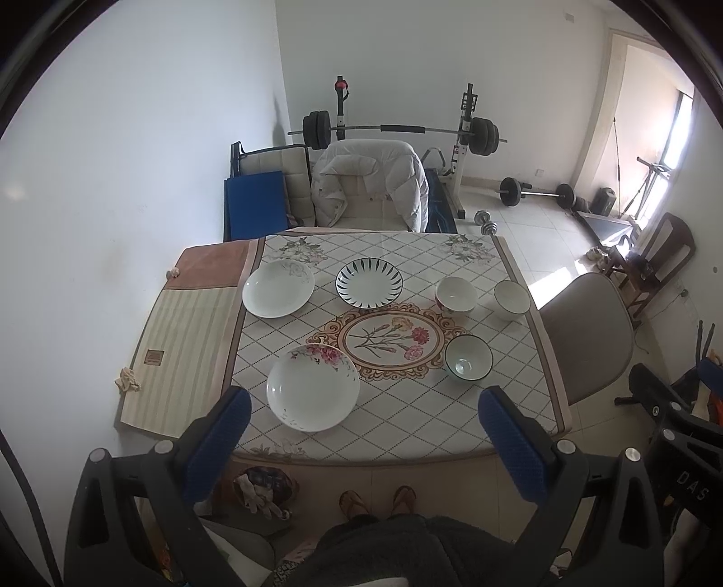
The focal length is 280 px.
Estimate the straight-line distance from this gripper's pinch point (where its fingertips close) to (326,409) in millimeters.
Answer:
491

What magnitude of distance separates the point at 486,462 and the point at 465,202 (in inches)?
84.13

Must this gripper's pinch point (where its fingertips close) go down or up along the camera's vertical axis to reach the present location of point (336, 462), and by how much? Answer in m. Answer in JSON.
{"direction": "down", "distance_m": 0.286}

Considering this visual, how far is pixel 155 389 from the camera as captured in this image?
58.4 centimetres

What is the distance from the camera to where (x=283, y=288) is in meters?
0.78

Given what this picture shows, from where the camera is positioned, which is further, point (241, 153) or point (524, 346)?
point (241, 153)

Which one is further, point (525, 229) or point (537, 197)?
point (537, 197)

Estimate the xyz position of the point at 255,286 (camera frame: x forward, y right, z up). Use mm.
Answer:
(781, -322, 62)

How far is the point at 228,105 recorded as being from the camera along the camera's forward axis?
1.03 metres

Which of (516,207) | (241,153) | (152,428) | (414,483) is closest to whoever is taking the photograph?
(152,428)

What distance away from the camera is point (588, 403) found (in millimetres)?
1189

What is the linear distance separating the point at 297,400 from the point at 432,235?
67.9cm

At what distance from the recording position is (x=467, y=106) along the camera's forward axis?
1.60 meters

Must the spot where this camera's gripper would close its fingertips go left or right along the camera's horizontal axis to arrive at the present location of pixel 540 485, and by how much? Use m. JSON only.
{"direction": "right", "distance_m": 0.058}

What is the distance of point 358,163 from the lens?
121.2 centimetres

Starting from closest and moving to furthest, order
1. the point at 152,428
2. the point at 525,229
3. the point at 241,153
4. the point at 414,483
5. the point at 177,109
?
the point at 152,428 < the point at 177,109 < the point at 414,483 < the point at 241,153 < the point at 525,229

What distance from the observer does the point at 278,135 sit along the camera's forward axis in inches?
72.13

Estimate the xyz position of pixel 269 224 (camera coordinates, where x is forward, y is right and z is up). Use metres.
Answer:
(1.281, -0.468, 0.413)

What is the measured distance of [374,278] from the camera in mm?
795

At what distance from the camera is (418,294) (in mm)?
759

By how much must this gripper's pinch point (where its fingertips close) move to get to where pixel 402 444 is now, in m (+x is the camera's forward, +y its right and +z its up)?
(0.394, 0.080, -0.253)

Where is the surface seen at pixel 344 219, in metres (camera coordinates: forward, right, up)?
(1.436, -0.107, 0.470)

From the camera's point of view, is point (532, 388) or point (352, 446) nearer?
point (352, 446)

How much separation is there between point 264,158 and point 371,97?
1.30 metres

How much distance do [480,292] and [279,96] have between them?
84.99 inches

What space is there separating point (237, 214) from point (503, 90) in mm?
2403

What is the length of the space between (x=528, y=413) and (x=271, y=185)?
4.632 ft
